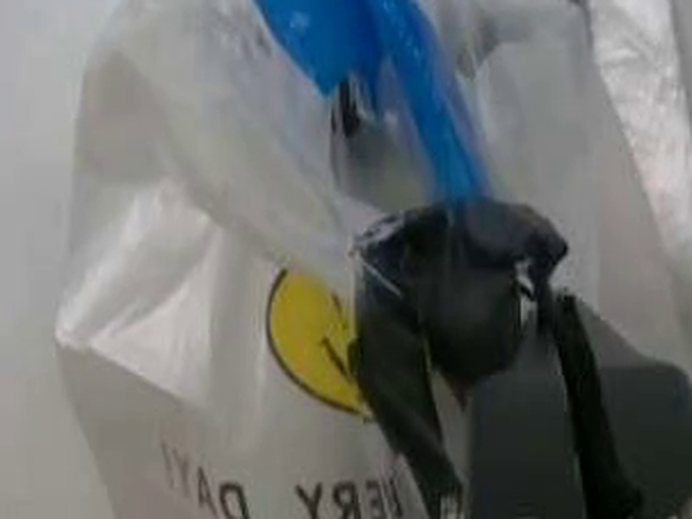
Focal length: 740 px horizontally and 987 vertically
(1) Is the gap between the camera and pixel <39, 355> smaller than 0.9 metres?
Solution: yep
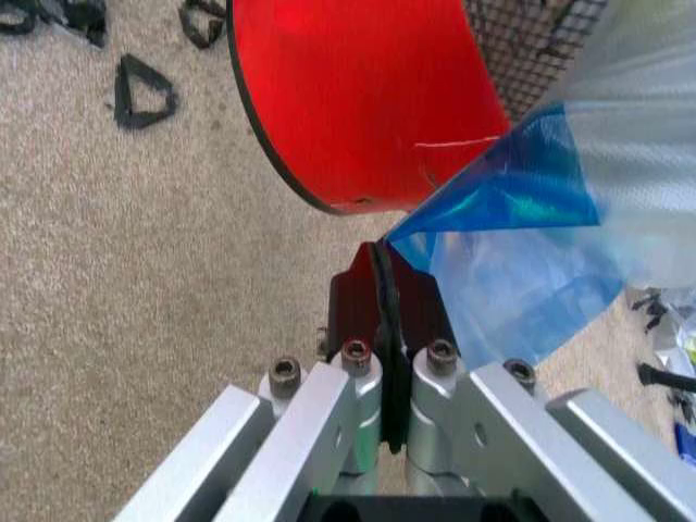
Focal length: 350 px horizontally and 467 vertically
(2) Is the gap between the camera and pixel <288, 238> smaller than 0.2 metres?
Solution: nope
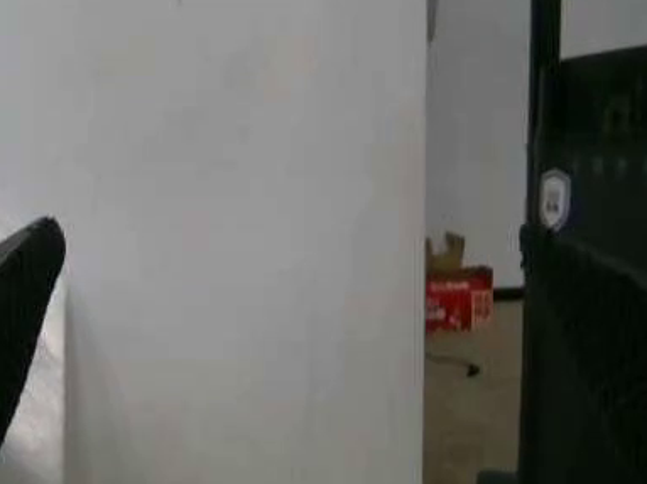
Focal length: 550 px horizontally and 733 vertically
(3) Is the gap between the camera and pixel <127, 113> smaller than 0.21 metres?
Solution: nope
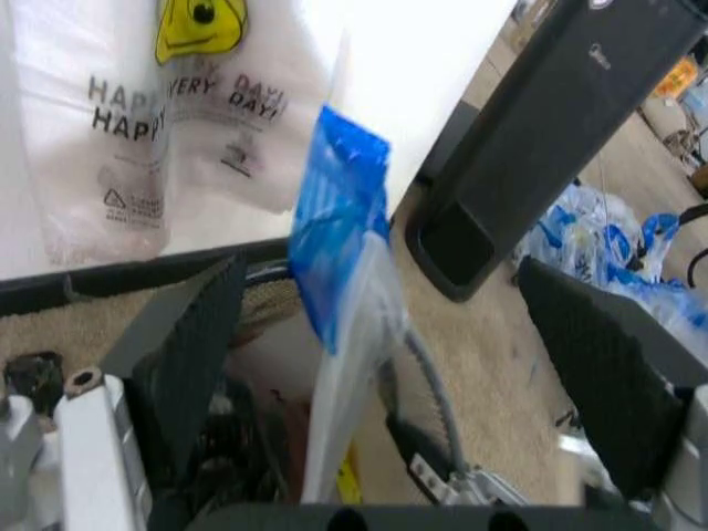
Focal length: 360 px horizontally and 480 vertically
(4) Is the gap between the camera and pixel <170, 45> smaller than 0.46 metres?
Solution: yep
